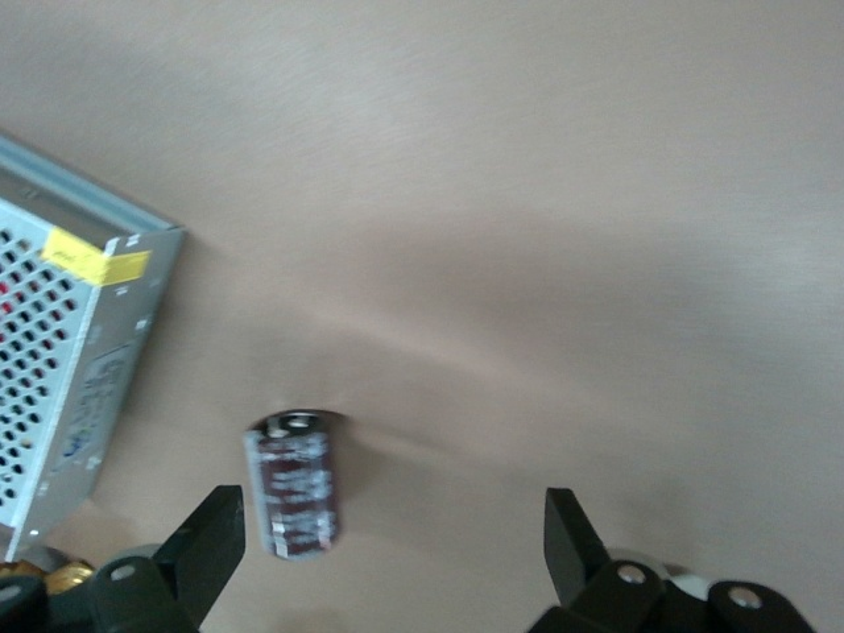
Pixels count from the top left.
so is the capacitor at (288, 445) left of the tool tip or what yes
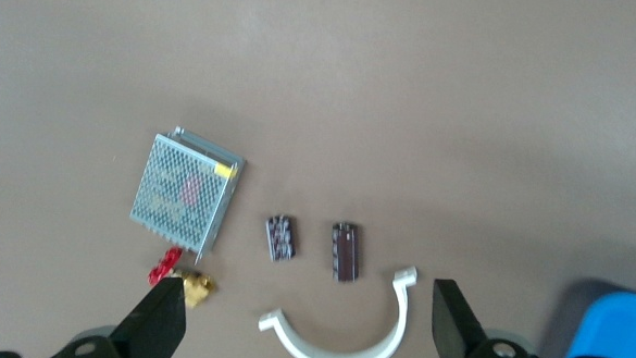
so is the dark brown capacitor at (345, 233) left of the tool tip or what no
